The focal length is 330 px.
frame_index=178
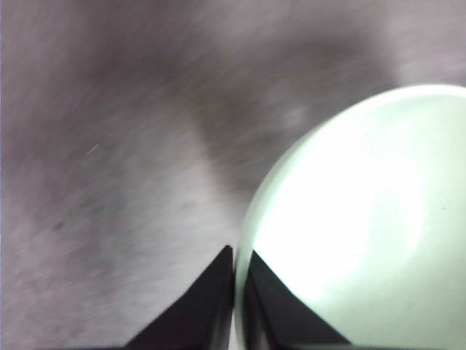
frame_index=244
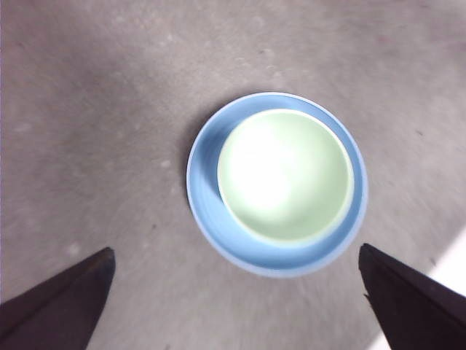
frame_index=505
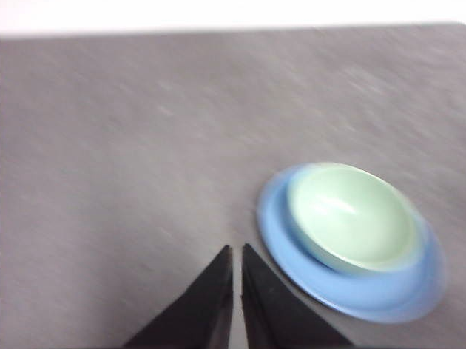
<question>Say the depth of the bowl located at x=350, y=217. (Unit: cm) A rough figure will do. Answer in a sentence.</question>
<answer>From where the picture was taken, the bowl located at x=350, y=217 is about 42 centimetres away.</answer>
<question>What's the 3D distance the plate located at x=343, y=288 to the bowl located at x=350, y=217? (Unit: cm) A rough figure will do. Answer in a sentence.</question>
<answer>The plate located at x=343, y=288 and the bowl located at x=350, y=217 sit about 10 centimetres from each other.</answer>
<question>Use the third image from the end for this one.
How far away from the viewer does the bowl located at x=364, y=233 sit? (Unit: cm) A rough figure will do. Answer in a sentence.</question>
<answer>From where the picture was taken, the bowl located at x=364, y=233 is about 17 centimetres away.</answer>
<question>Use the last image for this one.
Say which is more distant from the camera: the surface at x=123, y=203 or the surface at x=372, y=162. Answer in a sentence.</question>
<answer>Comparing the surface at x=123, y=203 with the surface at x=372, y=162, the object at greater depth is the surface at x=372, y=162.</answer>
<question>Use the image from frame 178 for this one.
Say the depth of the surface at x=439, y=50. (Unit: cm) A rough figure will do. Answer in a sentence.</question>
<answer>Looking through the camera, the surface at x=439, y=50 is about 23 centimetres away.</answer>
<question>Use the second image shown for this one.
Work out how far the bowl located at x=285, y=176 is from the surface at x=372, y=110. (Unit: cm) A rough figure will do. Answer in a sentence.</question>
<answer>The distance from the bowl located at x=285, y=176 to the surface at x=372, y=110 is 15 centimetres.</answer>
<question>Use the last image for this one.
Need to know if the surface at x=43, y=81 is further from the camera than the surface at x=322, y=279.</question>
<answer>yes</answer>
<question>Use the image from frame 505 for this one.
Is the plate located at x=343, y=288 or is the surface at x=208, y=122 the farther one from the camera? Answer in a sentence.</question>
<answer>Of the plate located at x=343, y=288 and the surface at x=208, y=122, the more distant from the viewpoint is the surface at x=208, y=122.</answer>
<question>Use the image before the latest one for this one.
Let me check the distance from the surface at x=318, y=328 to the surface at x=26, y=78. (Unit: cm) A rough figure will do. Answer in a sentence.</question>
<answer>The real-world distance between the surface at x=318, y=328 and the surface at x=26, y=78 is approximately 41 centimetres.</answer>
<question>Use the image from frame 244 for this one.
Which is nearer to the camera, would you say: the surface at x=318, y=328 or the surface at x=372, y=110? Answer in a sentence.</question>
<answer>Of the surface at x=318, y=328 and the surface at x=372, y=110, the lower depth value goes to the surface at x=318, y=328.</answer>
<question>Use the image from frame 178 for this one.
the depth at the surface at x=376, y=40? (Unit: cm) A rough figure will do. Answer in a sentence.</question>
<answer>The depth of the surface at x=376, y=40 is 22 centimetres.</answer>
